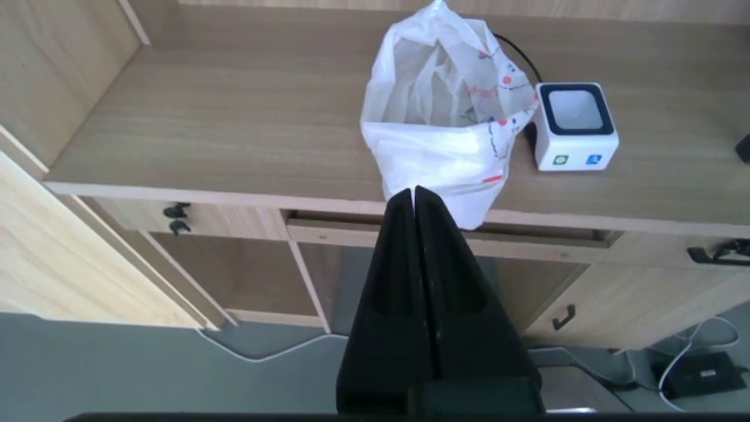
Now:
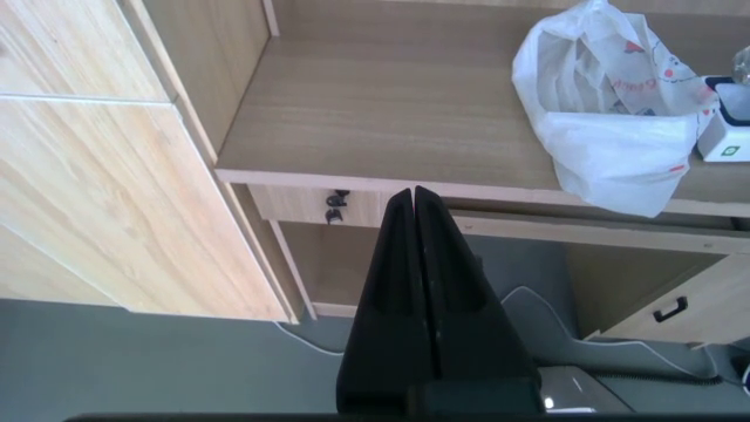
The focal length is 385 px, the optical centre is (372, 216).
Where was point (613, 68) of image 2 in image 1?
[470, 74]
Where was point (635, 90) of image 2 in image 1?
[487, 97]
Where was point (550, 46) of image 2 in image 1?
[413, 51]
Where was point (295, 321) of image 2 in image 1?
[215, 328]
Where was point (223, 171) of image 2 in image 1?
[54, 184]
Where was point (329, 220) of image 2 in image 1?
[176, 231]
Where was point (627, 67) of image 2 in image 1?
[482, 73]
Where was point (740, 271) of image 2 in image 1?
[610, 279]
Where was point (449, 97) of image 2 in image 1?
[300, 106]
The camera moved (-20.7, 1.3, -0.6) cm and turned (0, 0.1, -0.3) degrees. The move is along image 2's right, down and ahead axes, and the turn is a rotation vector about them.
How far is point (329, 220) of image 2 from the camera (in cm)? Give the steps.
In image 1: (176, 231)
Lens distortion: small
Corrected for the turn = (176, 231) rotated by (0, -0.1, 0.3) degrees = (175, 230)
Parallax in x = 175 − 329 = -154 px
Pixels from centre = 175 − 372 = -197 px
Depth = (focal length × move right − pixels from centre × move ahead) ÷ parallax = (385 × (-20.7) − (-197) × (-0.6)) ÷ (-154) = (-7969.5 − 118.2) ÷ (-154) = -8087.7 ÷ (-154) = 52.5 cm
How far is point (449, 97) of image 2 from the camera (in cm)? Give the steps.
In image 1: (300, 106)
Lens distortion: small
Corrected for the turn = (300, 106) rotated by (0, -0.1, 0.3) degrees = (300, 106)
Parallax in x = 300 − 449 = -149 px
Pixels from centre = 300 − 372 = -72 px
Depth = (focal length × move right − pixels from centre × move ahead) ÷ parallax = (385 × (-20.7) − (-72) × (-0.6)) ÷ (-149) = (-7969.5 − 43.2) ÷ (-149) = -8012.7 ÷ (-149) = 53.8 cm
